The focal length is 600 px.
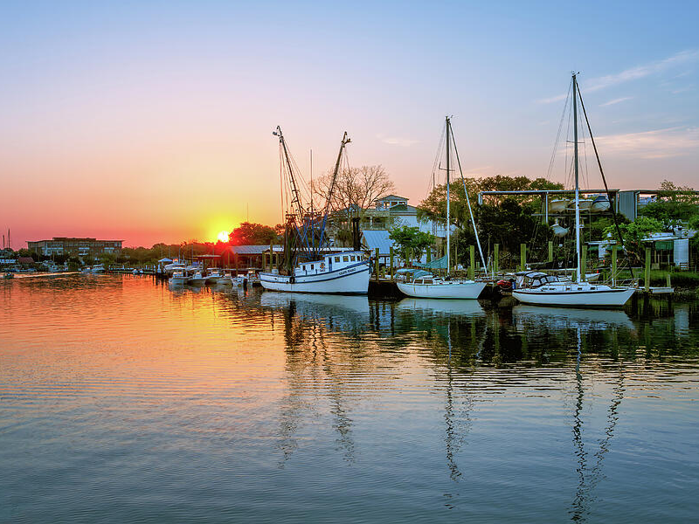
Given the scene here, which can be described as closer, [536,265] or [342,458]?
[342,458]

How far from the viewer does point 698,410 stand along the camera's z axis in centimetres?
1432

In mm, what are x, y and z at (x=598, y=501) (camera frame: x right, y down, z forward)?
(3883, 3734, 9280)

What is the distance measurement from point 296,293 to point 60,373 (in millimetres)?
46970

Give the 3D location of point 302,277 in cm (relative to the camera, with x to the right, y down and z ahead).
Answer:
(-517, 170, 6637)

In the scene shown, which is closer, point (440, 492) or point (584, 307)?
point (440, 492)

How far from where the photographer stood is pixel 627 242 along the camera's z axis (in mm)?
62515

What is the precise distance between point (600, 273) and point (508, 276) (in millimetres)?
11233

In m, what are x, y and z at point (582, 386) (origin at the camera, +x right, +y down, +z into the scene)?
(6.73, 3.60, 17.24)

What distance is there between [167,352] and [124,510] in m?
16.3

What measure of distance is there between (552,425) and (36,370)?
1687 cm

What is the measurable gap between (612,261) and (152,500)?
4425 centimetres

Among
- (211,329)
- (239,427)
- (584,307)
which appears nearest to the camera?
(239,427)

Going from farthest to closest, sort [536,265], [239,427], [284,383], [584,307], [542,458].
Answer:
1. [536,265]
2. [584,307]
3. [284,383]
4. [239,427]
5. [542,458]

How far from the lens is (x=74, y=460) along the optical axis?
37.2 feet

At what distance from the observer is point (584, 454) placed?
37.1 ft

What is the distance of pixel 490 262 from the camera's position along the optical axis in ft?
192

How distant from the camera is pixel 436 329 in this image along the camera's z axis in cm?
3188

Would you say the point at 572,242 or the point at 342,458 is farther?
the point at 572,242

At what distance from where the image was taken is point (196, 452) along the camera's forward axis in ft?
38.2

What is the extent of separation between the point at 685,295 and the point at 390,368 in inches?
1527

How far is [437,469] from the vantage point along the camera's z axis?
10.7 meters

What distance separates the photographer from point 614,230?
63.8 m
